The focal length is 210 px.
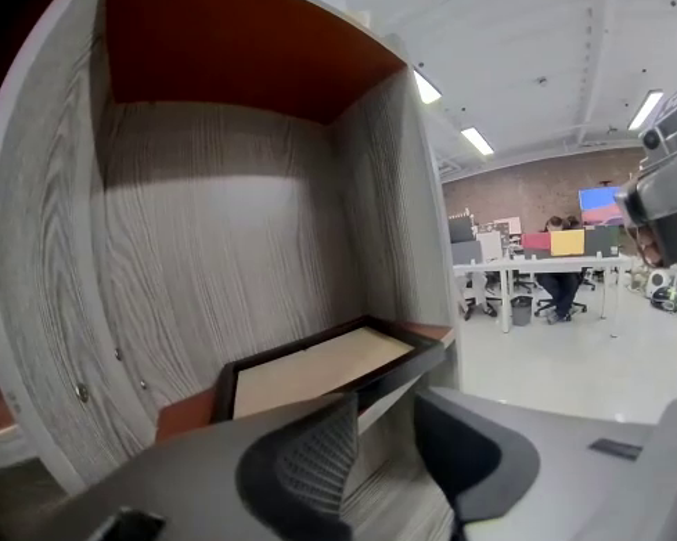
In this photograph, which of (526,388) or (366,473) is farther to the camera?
(526,388)

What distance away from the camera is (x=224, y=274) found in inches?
6.99

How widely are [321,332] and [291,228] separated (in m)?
0.113

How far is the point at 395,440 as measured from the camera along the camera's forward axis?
0.249 meters

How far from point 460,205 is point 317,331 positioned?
5.125 m

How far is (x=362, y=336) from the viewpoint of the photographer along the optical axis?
0.198 metres

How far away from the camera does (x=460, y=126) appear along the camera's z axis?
2.710m

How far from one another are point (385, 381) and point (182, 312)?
0.166 m

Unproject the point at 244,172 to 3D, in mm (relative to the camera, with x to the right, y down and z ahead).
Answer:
(-92, -95, 191)

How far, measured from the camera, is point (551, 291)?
1475 millimetres

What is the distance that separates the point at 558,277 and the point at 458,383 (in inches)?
95.39

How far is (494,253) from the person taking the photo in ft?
5.525

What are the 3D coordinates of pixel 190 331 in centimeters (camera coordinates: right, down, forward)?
(-12.5, 4.7, 15.5)

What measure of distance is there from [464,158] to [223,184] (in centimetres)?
500.8

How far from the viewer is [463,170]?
13.412ft

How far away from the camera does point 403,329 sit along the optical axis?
0.596ft

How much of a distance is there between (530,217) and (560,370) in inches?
155.42

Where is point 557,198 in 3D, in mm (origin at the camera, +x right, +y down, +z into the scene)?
(4533, -1699, 2911)

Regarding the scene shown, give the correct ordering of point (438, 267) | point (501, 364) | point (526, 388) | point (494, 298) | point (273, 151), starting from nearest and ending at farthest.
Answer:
point (438, 267)
point (273, 151)
point (526, 388)
point (501, 364)
point (494, 298)

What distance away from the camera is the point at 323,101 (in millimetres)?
208

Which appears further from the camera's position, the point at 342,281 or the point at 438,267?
the point at 342,281

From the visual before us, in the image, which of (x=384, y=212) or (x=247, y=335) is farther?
(x=384, y=212)

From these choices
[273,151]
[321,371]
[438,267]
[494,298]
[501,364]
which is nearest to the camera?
[321,371]
